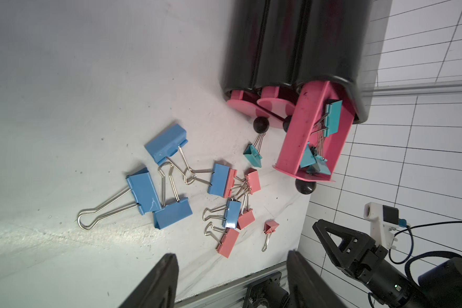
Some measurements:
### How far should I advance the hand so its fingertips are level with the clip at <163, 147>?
Something like 0.146 meters.

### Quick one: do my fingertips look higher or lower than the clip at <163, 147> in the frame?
The fingertips are lower in the frame.

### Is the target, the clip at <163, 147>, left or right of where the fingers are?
Left, I think.

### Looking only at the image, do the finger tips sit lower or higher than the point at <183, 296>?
The finger tips are higher in the image.

